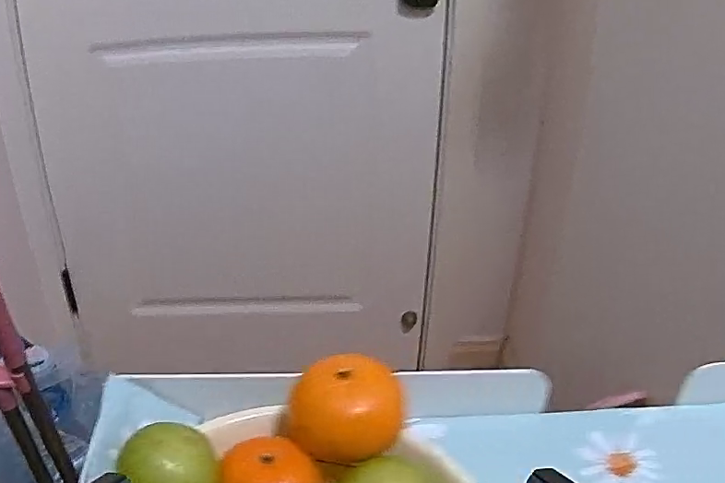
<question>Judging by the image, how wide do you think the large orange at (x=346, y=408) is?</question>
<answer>5.8 centimetres.</answer>
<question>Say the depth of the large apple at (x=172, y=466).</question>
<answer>30.8 centimetres.</answer>
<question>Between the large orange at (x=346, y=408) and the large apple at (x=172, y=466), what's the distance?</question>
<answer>8.9 centimetres.</answer>
